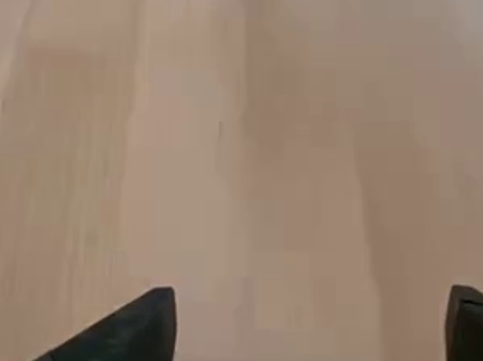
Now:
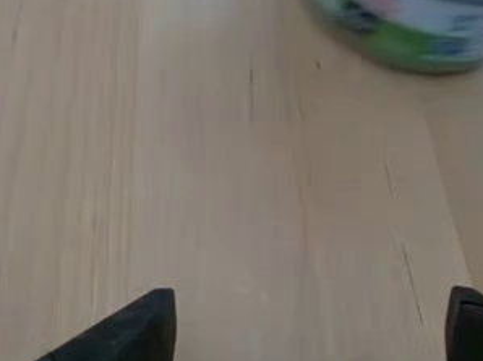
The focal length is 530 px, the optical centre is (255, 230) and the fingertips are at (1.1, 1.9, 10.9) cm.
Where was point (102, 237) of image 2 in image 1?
[95, 248]
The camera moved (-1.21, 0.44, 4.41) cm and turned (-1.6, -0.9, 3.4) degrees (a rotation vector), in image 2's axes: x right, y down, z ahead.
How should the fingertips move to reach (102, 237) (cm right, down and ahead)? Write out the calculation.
In image 1: (95, 248)
Lens distortion: small, but there's too little parallax to triangulate reliably
Estimated depth ≈ 14.1 cm
Right of the camera = (x − centre x) × depth ÷ focal length = (102 − 255) × 14.1 ÷ 530 = -4.1 cm
Down from the camera = (y − centre y) × depth ÷ focal length = (237 − 230) × 14.1 ÷ 530 = 0.2 cm
From the fingertips = (right, down, depth) − fingertips = (-4.1, 0.2, 14.1) − (1.1, 1.9, 10.9) = (-5.2, -1.7, 3.2) cm
Is that point where the fingertips would close? no
